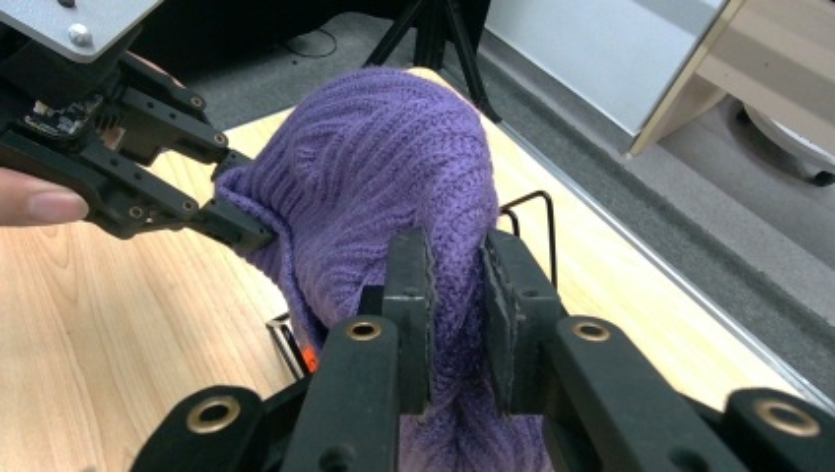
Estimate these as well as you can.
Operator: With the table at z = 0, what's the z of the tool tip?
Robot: 254 mm
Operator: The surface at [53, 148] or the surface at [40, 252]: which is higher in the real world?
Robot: the surface at [53, 148]
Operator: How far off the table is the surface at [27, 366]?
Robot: 0 mm
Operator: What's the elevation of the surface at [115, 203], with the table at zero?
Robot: 201 mm
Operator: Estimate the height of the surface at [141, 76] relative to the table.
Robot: 216 mm
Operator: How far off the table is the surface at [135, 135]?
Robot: 190 mm
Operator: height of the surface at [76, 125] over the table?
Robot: 225 mm
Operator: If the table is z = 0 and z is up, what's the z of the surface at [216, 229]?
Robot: 172 mm
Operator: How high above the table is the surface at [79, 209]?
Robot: 203 mm
